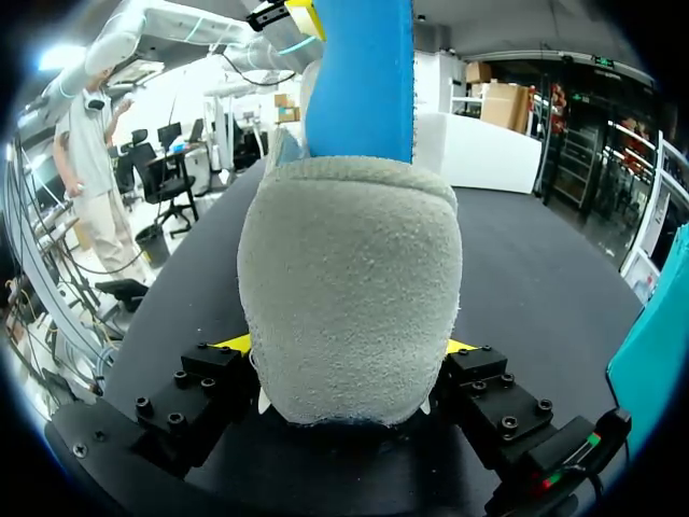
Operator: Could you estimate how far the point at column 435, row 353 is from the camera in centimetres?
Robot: ~6.4 cm
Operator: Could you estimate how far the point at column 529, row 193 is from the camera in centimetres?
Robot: ~42.6 cm
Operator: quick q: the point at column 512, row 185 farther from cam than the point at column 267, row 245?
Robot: yes
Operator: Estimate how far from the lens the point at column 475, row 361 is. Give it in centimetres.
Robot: ~7.0 cm
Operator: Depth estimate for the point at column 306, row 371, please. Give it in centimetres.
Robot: ~6.0 cm
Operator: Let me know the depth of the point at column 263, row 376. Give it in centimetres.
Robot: ~6.8 cm
